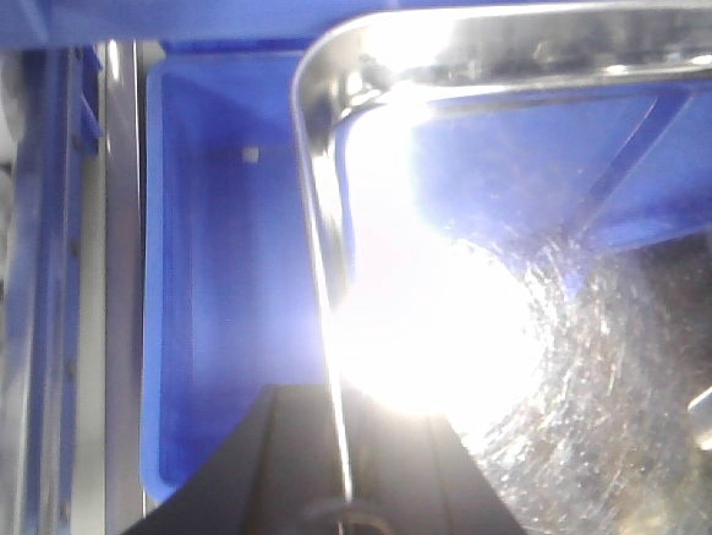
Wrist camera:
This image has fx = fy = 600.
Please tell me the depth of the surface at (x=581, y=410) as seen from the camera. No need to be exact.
8 in.
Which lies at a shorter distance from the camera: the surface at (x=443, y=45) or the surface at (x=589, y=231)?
The surface at (x=443, y=45).
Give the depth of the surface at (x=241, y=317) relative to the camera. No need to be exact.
27 in.
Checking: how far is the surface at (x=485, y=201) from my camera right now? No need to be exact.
8 in.
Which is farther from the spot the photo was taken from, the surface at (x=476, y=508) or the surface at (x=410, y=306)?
The surface at (x=410, y=306).
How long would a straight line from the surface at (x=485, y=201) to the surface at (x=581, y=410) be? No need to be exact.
3 in.
